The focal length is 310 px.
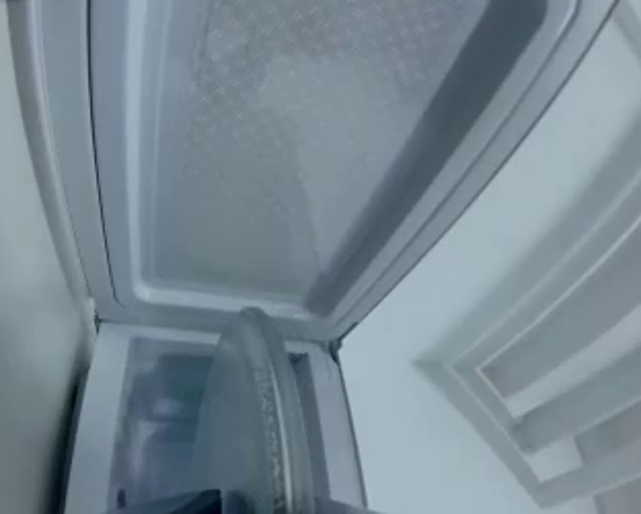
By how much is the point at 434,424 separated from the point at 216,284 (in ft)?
2.665

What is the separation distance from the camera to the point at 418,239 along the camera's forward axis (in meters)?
0.226

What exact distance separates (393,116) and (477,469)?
0.965 meters

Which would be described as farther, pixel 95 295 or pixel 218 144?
pixel 95 295

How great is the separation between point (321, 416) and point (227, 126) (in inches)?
9.16

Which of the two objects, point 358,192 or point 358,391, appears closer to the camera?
point 358,192

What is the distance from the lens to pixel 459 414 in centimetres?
86.3

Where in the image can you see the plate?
[259, 438]

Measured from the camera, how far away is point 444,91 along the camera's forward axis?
0.159 m

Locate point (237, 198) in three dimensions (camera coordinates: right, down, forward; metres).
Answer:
(-0.048, -0.036, 0.185)

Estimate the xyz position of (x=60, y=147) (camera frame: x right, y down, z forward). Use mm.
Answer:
(-125, -66, 126)

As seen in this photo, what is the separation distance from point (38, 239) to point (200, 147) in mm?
110

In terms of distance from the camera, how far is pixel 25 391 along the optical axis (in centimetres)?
11.8

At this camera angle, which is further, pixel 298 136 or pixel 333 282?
pixel 333 282

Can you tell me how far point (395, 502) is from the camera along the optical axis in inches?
22.03

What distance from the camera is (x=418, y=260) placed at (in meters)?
0.239

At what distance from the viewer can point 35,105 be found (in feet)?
0.357

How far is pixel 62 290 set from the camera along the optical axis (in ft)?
0.574
